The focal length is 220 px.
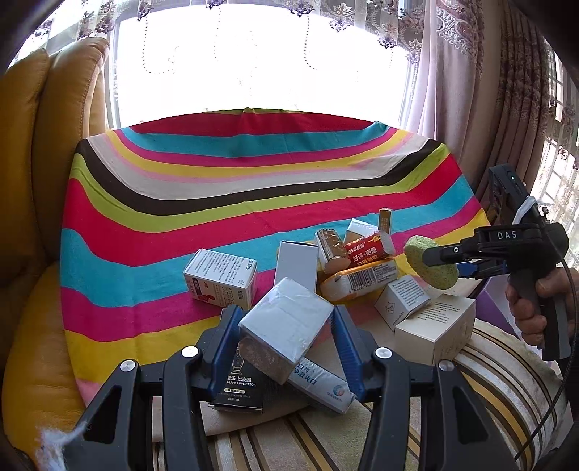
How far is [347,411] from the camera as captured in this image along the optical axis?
0.15 meters

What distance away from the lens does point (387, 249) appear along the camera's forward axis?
0.21 m

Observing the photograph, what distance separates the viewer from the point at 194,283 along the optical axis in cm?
20.6

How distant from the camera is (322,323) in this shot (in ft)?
0.34

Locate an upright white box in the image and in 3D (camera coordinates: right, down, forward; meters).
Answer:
[296,264], at (0.009, 0.012, 0.191)

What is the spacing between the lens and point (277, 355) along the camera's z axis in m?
0.09

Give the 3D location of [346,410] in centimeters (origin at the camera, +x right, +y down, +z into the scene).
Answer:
(4.4, 11.6, 12.6)

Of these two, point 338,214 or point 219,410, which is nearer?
point 219,410

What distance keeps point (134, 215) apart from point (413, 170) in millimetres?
666

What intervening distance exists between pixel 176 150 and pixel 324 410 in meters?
0.56

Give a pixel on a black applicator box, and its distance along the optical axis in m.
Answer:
[240, 388], 0.128 m

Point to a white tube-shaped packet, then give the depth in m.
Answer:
(320, 384), 0.140 m

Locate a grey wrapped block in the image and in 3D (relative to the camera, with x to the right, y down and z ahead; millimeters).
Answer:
[286, 326], at (0, 35, 99)

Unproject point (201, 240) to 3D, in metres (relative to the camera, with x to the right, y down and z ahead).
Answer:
(-0.120, -0.013, 0.301)

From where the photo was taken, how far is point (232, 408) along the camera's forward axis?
0.12 meters

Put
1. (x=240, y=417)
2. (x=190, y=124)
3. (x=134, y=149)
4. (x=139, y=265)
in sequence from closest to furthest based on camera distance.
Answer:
(x=240, y=417) < (x=139, y=265) < (x=134, y=149) < (x=190, y=124)

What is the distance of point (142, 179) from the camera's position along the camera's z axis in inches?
13.58

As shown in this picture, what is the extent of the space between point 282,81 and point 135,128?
0.43 metres

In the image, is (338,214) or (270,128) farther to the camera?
(270,128)

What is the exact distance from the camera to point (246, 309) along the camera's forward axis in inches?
8.43

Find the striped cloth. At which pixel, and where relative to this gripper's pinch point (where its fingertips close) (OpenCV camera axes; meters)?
(232, 203), offset (-0.096, -0.119, 0.256)

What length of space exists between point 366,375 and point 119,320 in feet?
0.80
